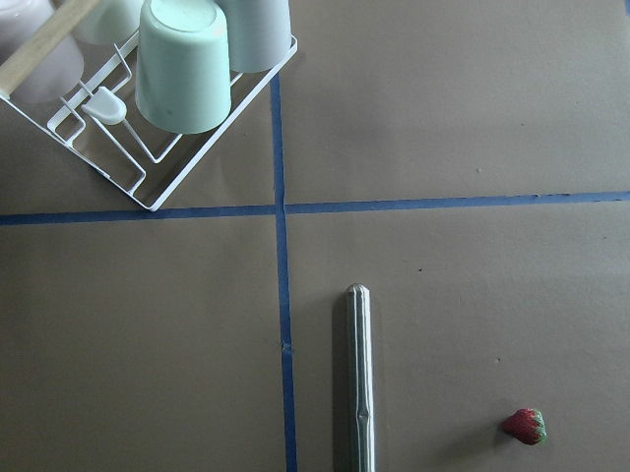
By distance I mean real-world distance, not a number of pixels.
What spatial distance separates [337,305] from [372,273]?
0.05 m

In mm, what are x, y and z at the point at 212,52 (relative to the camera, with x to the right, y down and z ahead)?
(-72, -130, 319)

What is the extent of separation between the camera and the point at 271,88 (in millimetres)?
467

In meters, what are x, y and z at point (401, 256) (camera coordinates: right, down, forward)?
(0.085, 0.017, 0.453)

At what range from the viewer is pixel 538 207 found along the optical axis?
470 mm

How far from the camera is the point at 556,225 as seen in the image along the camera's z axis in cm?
46.8

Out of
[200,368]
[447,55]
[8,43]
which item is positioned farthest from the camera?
[447,55]

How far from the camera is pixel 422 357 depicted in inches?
17.34

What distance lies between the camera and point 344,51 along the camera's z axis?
1.570 feet

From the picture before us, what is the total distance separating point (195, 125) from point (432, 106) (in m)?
0.25

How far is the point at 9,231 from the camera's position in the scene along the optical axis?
42.9 cm

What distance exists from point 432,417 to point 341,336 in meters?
0.12

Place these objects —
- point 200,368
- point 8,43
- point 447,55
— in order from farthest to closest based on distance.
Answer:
point 447,55 > point 200,368 > point 8,43

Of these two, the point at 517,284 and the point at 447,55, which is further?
the point at 447,55

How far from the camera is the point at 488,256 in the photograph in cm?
45.9

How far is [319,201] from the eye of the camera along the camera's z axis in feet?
1.49

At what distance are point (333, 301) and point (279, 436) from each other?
0.13 metres

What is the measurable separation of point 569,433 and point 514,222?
210 millimetres

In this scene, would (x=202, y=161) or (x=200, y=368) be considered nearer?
(x=200, y=368)

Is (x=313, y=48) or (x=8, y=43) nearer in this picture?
(x=8, y=43)

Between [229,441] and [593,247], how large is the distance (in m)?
0.41

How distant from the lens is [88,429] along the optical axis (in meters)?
0.41

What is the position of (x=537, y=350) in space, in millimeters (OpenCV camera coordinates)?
(218, 110, 449)
